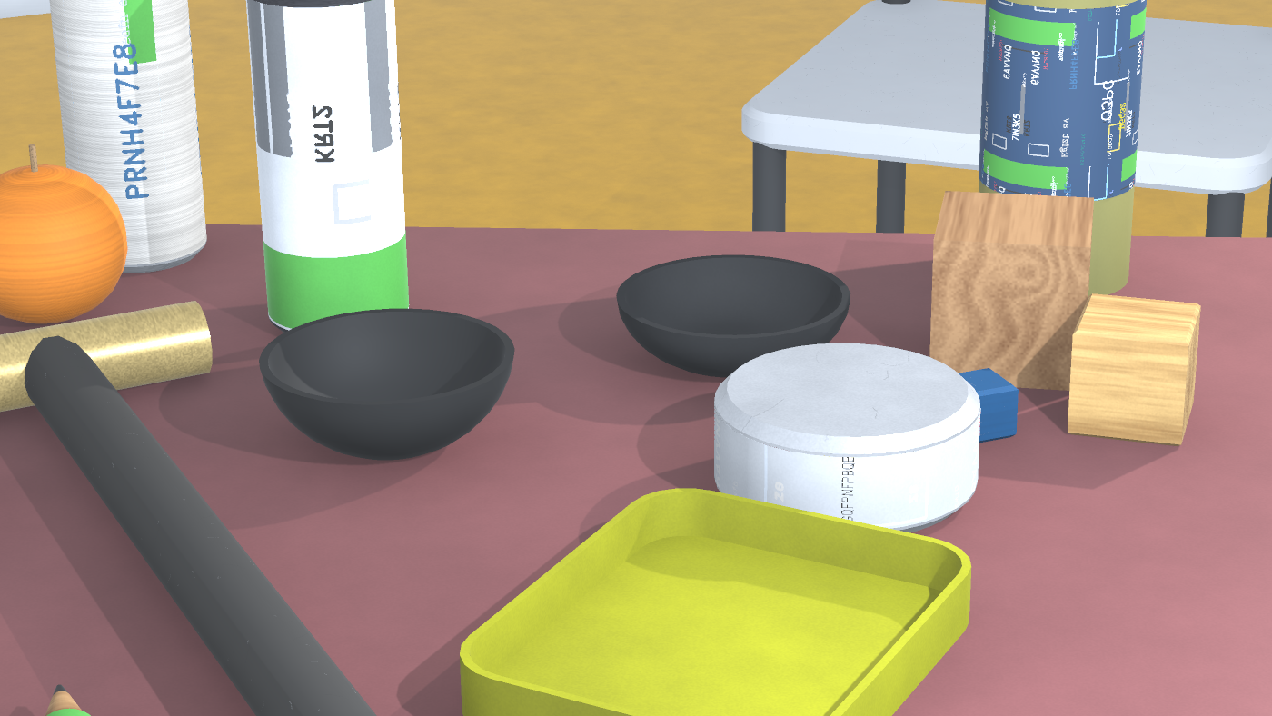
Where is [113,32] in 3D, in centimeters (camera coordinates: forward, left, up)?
(98.9, 20.1, 12.5)

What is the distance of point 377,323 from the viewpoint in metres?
0.90

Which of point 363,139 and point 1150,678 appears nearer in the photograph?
point 1150,678

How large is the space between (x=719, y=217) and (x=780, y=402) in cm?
248.9

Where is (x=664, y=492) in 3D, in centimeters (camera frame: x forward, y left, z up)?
(79.2, -0.9, -4.1)

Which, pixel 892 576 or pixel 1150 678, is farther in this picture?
pixel 892 576

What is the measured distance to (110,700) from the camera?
71.4 cm

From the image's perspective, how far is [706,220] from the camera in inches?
129.31

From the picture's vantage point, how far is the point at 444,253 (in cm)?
104.8

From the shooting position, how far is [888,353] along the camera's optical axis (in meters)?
0.85

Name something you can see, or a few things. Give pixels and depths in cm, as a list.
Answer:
- cube (1010, 284): 89.7 cm
- can (849, 434): 78.9 cm

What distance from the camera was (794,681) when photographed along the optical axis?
0.71 metres

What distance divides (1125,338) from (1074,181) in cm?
13.2

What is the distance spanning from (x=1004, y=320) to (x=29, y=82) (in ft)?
10.54

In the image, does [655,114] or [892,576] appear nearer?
[892,576]

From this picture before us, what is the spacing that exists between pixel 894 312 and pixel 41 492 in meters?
0.33

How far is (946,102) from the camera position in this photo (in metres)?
2.16

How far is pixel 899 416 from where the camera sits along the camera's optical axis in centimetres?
80.1
